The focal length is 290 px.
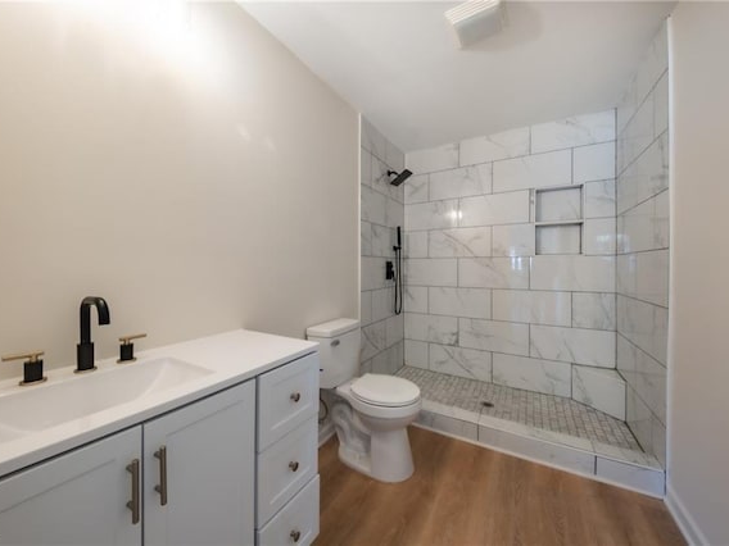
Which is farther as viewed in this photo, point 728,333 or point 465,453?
point 465,453

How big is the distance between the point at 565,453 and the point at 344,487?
1306mm

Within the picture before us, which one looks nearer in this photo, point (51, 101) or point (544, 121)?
point (51, 101)

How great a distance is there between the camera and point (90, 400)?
32.5 inches

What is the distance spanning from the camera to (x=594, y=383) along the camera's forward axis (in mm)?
2350

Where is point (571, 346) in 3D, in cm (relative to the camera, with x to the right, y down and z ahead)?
(170, 61, 252)

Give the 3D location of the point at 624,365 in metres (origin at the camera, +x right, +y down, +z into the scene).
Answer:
(1.85, 0.67, 2.20)

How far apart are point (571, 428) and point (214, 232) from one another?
8.29ft

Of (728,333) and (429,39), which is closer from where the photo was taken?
(728,333)

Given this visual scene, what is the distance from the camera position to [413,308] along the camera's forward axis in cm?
313

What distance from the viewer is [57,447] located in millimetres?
511

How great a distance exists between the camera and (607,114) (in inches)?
93.6

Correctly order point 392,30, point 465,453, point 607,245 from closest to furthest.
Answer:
point 392,30 < point 465,453 < point 607,245

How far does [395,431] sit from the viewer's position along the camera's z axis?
1680mm

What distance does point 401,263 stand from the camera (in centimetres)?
308

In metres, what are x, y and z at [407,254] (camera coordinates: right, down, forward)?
(0.45, -0.20, 3.15)

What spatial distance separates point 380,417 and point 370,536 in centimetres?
49

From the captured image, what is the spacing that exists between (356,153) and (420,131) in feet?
2.38

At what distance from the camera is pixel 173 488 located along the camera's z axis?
698 millimetres

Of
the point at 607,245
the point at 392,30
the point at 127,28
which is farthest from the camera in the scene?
the point at 607,245

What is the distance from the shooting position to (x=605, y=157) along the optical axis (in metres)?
2.39

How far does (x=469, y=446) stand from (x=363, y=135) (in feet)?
7.96

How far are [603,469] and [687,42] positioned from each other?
214 cm
